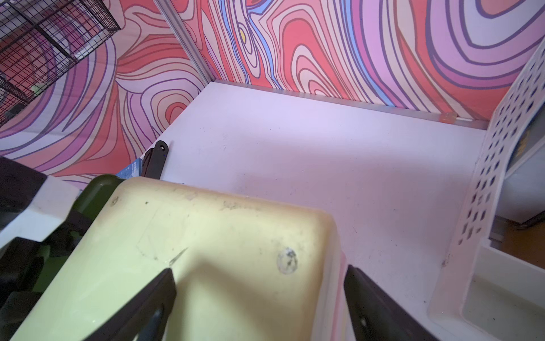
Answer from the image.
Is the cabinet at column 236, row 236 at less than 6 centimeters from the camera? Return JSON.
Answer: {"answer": false}
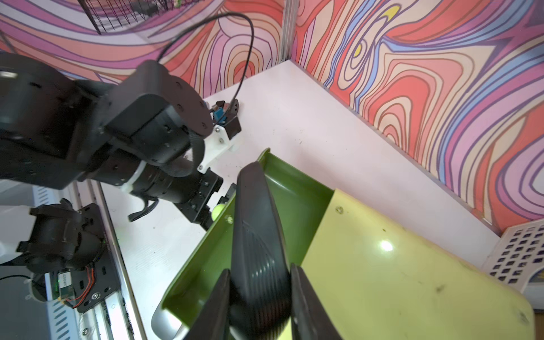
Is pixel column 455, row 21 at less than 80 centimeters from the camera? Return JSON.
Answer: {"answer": true}
